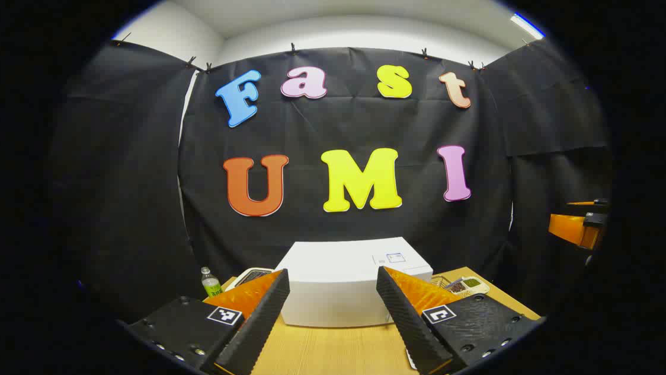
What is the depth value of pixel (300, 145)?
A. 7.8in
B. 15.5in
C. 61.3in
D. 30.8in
D

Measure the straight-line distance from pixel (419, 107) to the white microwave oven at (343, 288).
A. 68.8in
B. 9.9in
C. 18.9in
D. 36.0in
D

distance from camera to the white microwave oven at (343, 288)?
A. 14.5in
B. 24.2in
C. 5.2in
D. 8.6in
A

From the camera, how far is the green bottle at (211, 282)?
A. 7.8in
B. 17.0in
B

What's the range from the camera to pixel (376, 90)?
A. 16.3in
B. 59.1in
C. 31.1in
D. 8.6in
C

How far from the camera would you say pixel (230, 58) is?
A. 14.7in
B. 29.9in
B

